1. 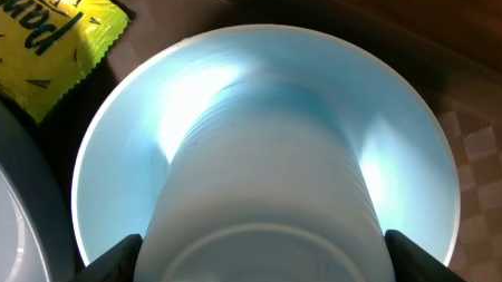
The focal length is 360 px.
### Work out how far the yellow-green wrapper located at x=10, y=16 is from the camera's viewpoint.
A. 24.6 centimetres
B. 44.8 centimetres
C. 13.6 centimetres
C.

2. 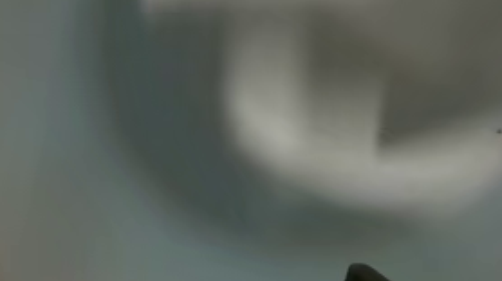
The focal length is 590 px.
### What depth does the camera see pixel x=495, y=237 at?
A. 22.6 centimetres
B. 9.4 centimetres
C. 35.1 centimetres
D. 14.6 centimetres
D.

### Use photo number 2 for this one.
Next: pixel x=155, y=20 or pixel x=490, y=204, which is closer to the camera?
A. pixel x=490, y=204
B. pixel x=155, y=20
B.

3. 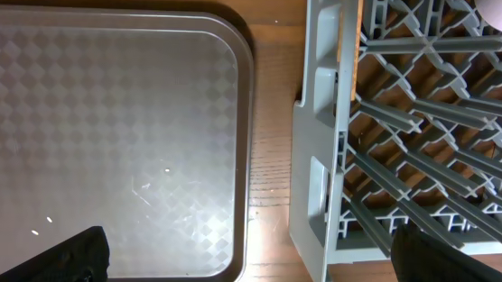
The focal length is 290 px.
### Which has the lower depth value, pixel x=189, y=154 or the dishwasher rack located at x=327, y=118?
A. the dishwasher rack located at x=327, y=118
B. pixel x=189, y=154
A.

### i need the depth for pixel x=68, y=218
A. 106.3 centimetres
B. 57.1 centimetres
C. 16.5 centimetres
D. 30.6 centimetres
D.

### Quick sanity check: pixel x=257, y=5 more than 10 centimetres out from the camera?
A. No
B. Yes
B.

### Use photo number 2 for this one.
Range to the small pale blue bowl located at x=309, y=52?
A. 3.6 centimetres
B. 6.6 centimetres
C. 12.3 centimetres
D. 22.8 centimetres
C.

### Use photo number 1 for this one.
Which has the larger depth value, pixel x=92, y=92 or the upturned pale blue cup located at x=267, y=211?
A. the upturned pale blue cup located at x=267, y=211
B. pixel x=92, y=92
B.

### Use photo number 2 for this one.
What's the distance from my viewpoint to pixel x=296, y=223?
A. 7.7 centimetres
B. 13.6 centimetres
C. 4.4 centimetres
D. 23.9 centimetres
B.

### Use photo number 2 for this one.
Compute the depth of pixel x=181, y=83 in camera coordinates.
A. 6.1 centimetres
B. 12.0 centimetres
B.

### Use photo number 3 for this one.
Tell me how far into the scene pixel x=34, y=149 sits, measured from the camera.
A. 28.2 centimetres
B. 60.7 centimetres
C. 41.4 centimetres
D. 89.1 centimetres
A.

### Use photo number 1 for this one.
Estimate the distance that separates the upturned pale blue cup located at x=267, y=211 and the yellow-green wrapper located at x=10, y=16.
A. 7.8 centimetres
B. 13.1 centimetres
B.

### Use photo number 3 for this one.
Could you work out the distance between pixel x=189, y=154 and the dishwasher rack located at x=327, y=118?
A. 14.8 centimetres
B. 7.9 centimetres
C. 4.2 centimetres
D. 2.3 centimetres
A.

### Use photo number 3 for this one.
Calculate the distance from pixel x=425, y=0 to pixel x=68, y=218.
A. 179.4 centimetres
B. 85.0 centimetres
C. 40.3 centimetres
C.

